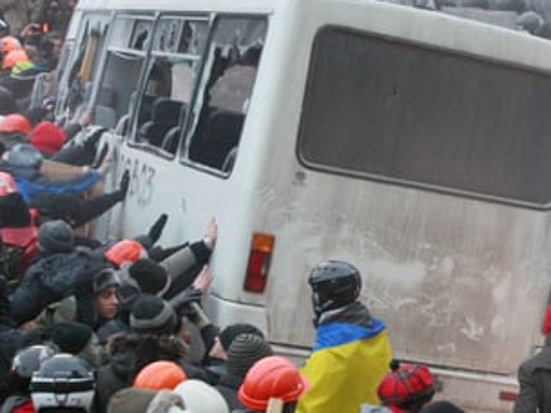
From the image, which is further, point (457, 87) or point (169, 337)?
point (457, 87)

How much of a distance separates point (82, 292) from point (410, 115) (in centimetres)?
197

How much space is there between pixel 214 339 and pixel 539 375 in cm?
157

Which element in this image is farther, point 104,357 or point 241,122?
point 241,122

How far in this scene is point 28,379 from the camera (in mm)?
6102

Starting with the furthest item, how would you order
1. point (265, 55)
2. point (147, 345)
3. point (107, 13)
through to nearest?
1. point (107, 13)
2. point (265, 55)
3. point (147, 345)

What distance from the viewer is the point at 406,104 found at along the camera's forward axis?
8381mm

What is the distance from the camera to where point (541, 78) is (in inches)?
340

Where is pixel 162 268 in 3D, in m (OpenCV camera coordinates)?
(-0.52, 0.29, 7.63)

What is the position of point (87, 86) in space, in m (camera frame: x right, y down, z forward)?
(-1.40, -0.90, 12.35)

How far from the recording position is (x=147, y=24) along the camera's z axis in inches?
424

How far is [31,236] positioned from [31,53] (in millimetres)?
8621

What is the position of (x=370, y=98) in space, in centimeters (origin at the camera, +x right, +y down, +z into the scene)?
(48, -54, 830)

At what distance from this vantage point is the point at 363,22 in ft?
27.0

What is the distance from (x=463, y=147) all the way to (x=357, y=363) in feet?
6.41

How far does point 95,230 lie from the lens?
11073 millimetres

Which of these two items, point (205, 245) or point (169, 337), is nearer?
point (169, 337)

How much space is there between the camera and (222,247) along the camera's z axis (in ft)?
27.2

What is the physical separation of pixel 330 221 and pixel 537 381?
1592 millimetres

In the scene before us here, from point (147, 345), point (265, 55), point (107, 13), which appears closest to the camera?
point (147, 345)

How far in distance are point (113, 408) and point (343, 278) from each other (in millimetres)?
2155

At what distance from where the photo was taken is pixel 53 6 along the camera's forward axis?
18.6 meters

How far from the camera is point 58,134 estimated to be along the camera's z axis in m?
11.4
